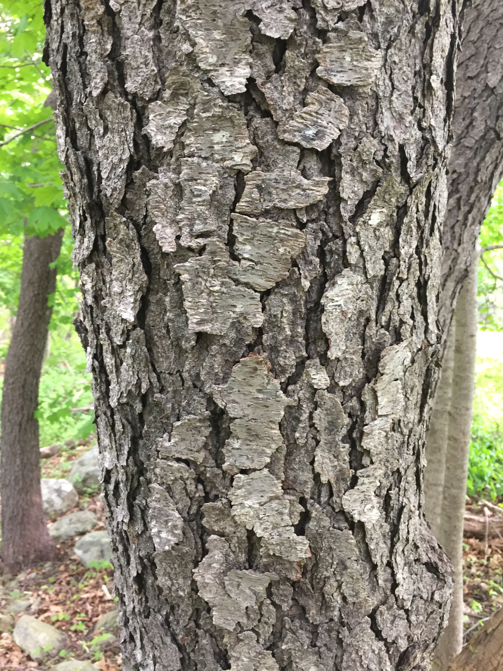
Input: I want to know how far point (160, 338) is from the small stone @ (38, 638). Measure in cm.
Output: That's roughly 212.5cm.
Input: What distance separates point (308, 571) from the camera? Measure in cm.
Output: Depth: 89.2cm.
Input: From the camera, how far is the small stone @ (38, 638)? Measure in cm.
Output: The small stone @ (38, 638) sits about 239.1cm away.
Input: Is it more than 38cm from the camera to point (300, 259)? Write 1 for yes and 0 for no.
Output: 1
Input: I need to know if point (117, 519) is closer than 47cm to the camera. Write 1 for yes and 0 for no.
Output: 0
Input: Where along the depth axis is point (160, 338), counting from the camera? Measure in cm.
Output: Its depth is about 87.6cm.
